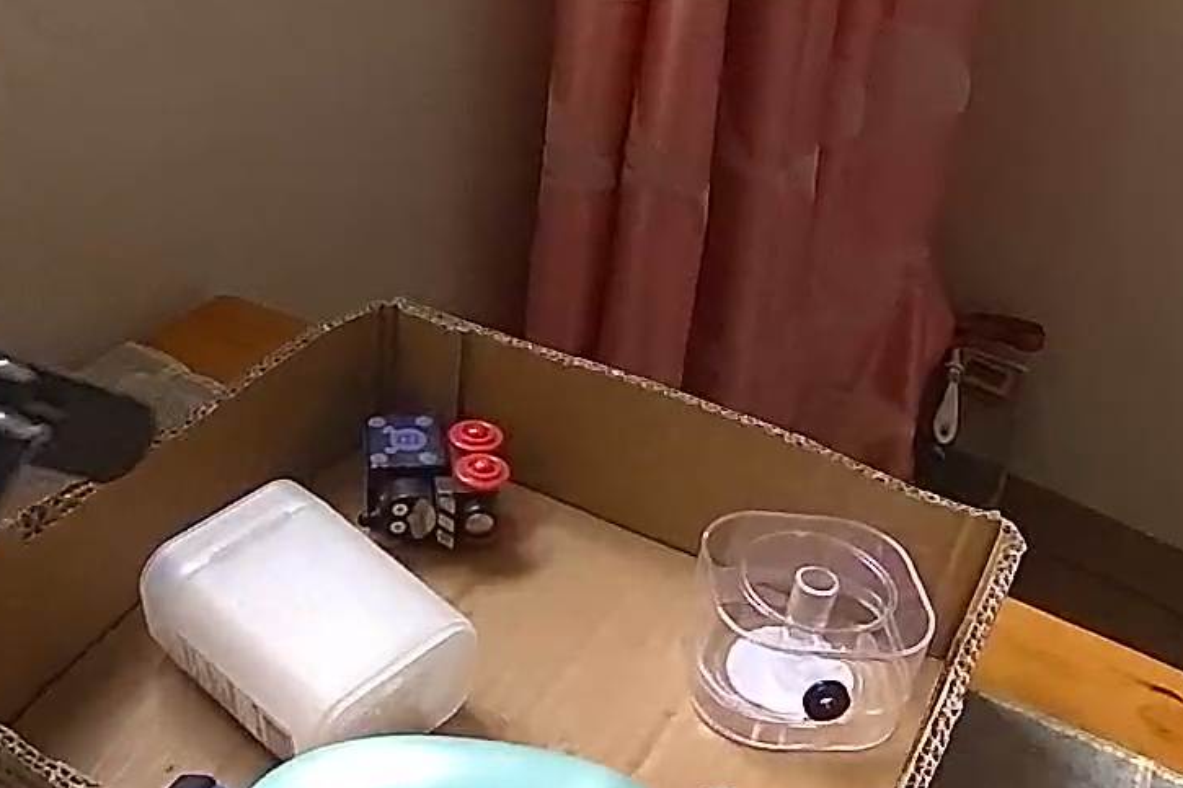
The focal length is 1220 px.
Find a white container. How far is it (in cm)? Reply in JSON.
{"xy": [278, 606], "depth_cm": 34.0}
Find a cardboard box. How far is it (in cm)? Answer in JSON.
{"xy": [25, 687], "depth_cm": 35.7}
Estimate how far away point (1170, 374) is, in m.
1.20
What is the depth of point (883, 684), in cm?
36.1
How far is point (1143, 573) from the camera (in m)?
1.29
